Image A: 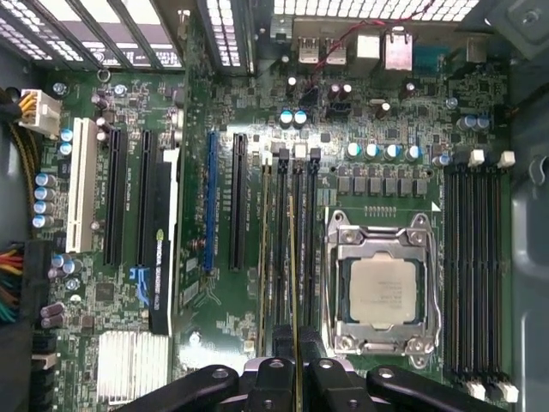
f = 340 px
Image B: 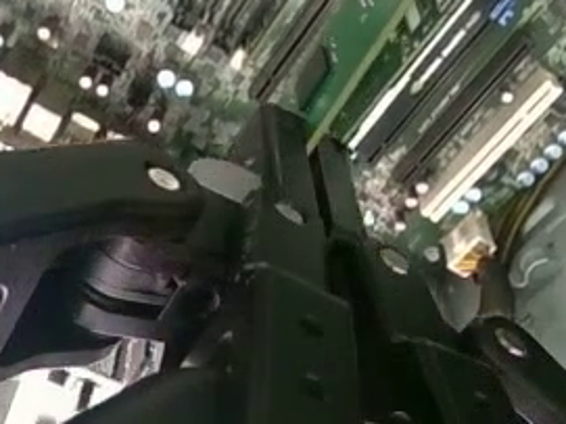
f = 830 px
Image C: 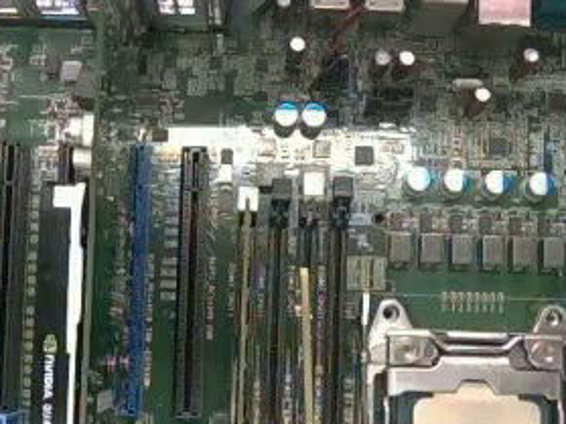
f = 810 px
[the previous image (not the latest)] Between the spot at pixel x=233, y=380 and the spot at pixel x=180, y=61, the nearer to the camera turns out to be the spot at pixel x=233, y=380.
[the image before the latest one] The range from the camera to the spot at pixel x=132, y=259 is 11 centimeters.
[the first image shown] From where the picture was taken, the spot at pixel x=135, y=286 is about 22 centimeters away.
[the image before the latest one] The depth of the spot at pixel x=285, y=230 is 12 centimeters.
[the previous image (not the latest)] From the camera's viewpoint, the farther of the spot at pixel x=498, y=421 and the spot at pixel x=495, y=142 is the spot at pixel x=495, y=142.
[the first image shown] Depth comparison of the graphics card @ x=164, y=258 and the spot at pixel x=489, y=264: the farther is the spot at pixel x=489, y=264.
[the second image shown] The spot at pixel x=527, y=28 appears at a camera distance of 36 centimeters.
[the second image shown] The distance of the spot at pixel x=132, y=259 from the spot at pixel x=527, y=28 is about 29 centimeters.
